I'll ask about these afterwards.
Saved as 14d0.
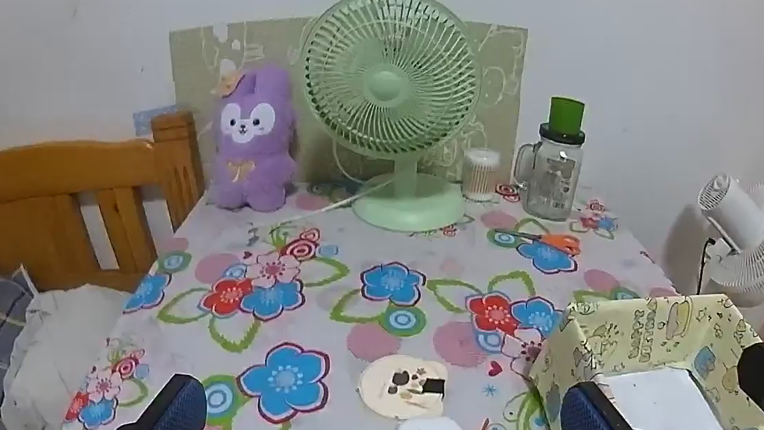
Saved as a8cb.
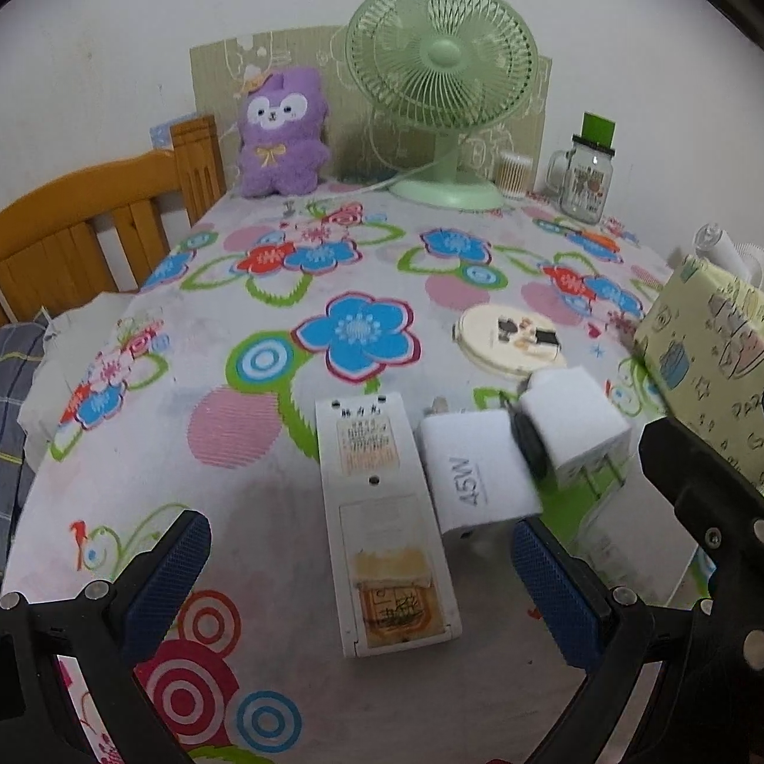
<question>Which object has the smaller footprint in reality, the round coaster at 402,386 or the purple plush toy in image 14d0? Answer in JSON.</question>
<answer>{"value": "round coaster"}</answer>
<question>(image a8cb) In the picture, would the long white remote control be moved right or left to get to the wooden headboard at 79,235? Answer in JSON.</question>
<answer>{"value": "left"}</answer>
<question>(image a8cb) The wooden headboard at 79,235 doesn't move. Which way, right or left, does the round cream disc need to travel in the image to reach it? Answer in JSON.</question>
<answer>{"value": "left"}</answer>
